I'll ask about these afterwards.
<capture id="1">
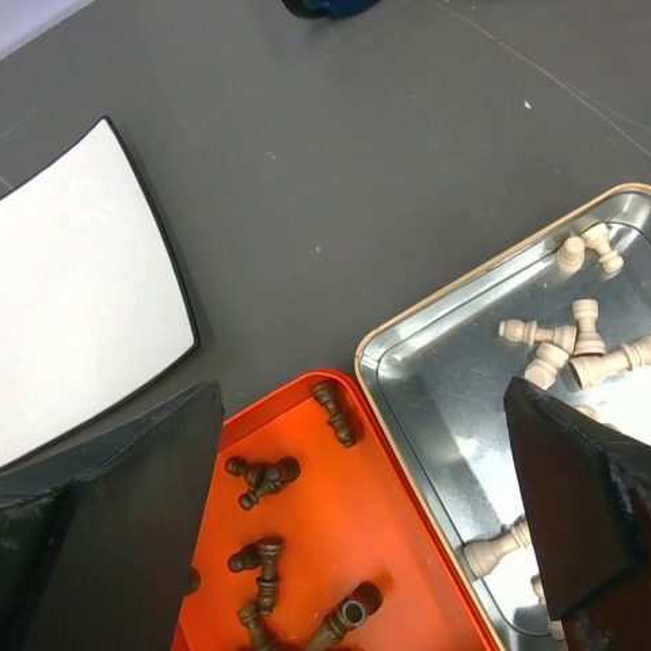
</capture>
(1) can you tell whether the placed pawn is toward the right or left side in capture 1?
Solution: right
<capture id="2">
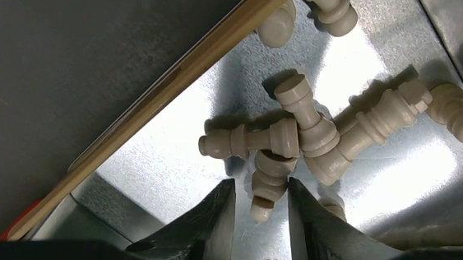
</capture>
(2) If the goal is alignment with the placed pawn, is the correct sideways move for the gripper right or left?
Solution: right
